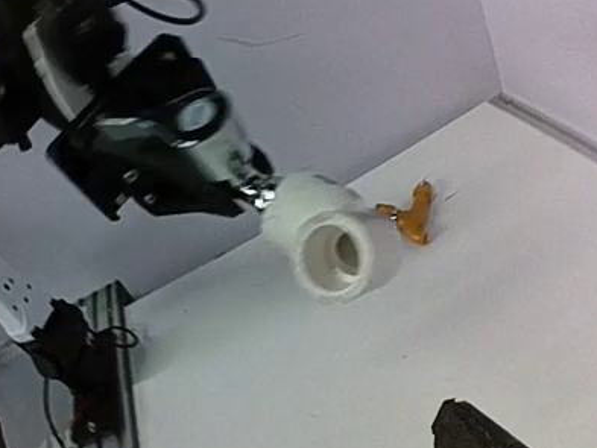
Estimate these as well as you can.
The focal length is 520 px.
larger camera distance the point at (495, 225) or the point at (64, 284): The point at (64, 284)
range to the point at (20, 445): 64.1 centimeters
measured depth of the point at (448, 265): 63.6 centimeters
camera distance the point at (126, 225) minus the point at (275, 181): 55.5 centimeters
